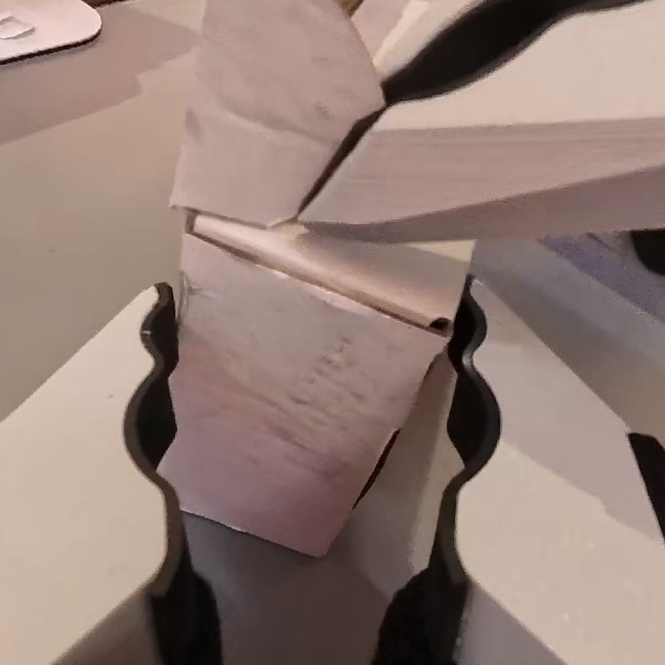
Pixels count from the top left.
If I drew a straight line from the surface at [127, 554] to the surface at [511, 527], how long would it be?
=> Around 4.6 cm.
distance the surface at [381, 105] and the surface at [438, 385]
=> Around 16.1 cm.
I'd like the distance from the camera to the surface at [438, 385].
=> About 24.3 cm from the camera.
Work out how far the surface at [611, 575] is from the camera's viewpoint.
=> Looks like 7.2 cm.
